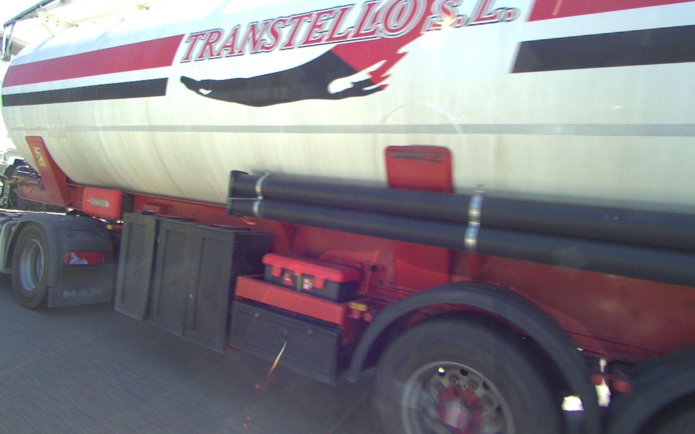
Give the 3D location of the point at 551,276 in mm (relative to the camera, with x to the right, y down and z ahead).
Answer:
(1168, 328, 2332)

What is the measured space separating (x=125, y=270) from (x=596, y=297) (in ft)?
13.0

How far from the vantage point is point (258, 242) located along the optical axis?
3.45 meters

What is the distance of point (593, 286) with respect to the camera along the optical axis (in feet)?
7.33

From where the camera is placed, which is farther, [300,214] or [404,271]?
[300,214]

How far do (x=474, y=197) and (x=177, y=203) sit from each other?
115 inches

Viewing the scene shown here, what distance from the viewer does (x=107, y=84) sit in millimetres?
3958

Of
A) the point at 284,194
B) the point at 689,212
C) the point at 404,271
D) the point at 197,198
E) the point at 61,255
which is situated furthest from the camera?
the point at 61,255

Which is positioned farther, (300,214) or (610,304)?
(300,214)

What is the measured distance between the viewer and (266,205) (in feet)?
11.7

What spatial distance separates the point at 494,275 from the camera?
103 inches

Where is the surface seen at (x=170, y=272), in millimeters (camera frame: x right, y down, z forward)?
(-1962, 593, 4431)

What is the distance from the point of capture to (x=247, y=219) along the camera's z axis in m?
3.74

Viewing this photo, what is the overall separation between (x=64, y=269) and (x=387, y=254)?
143 inches

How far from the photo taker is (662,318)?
2186 millimetres

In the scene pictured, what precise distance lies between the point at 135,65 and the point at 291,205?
207 cm

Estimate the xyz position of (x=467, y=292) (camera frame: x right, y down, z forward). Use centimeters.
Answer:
(79, 48, 268)

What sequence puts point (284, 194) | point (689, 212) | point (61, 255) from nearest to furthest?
point (689, 212)
point (284, 194)
point (61, 255)

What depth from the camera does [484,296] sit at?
104 inches

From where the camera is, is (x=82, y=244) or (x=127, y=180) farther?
(x=127, y=180)

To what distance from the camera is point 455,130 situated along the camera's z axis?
7.36 ft

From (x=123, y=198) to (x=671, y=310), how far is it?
5163mm

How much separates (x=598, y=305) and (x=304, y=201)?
2100mm
